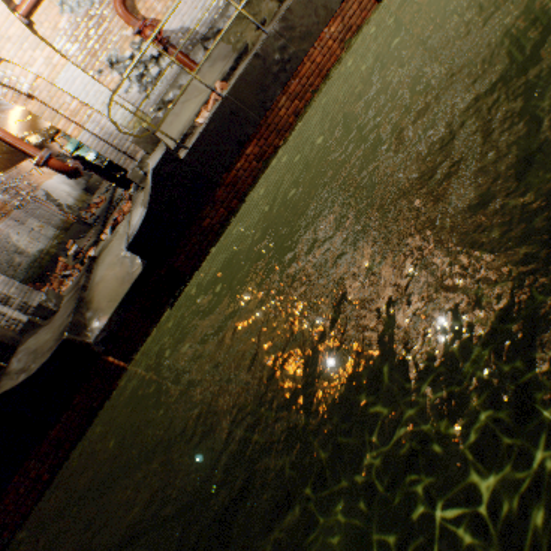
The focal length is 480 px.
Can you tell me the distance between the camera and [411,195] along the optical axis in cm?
890

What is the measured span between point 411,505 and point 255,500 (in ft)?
11.2

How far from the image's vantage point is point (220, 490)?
33.0 ft

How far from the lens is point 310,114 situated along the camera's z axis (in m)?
7.91

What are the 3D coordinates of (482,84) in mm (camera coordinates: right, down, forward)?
(4036, -3710, 8479)

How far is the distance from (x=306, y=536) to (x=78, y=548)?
4053 millimetres

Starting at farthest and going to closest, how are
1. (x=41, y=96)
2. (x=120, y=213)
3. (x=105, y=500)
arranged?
(x=120, y=213), (x=105, y=500), (x=41, y=96)

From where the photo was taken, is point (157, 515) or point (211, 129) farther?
point (157, 515)

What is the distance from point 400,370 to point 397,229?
2.62 meters

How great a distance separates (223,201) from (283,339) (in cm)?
300

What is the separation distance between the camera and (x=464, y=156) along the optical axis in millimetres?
8690

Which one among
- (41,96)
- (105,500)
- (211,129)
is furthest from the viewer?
(105,500)

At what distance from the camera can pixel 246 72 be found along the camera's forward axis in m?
7.38

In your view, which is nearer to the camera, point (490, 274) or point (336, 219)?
point (490, 274)

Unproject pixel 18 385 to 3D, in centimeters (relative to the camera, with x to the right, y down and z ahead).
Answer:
(-387, 161, 826)

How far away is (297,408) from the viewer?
31.6 feet

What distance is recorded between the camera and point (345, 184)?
27.9 ft

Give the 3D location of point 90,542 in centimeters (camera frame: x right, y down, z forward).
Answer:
(-316, 463, 968)

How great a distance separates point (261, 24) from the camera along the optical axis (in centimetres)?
796

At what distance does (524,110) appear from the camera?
8314mm

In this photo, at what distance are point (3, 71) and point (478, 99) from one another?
338 inches

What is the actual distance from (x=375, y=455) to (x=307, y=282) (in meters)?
3.16

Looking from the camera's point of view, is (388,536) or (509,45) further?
(509,45)
